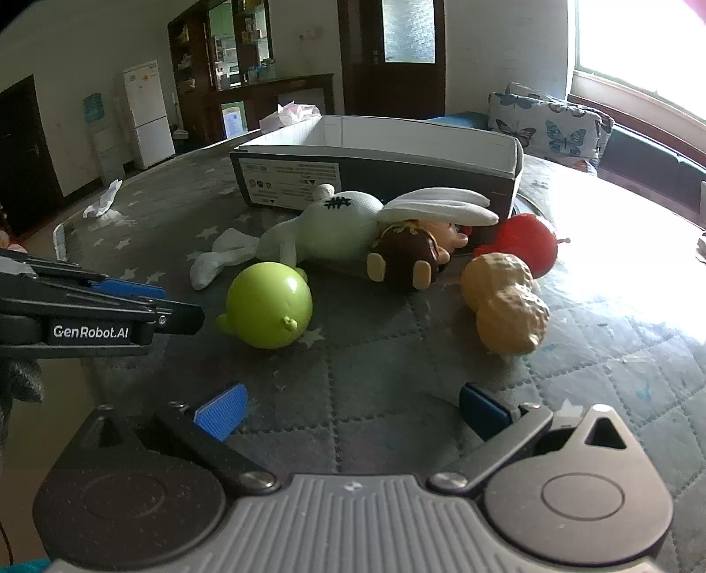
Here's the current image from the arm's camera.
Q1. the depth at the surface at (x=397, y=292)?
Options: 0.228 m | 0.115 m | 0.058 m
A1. 0.228 m

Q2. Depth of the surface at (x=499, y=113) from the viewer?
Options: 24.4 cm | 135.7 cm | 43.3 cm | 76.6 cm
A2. 135.7 cm

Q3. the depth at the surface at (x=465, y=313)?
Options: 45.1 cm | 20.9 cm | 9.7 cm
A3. 20.9 cm

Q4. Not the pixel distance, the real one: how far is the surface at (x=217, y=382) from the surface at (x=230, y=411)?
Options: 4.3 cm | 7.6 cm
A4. 7.6 cm

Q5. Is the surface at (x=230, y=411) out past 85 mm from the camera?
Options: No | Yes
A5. Yes

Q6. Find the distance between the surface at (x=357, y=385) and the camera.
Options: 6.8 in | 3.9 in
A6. 6.8 in

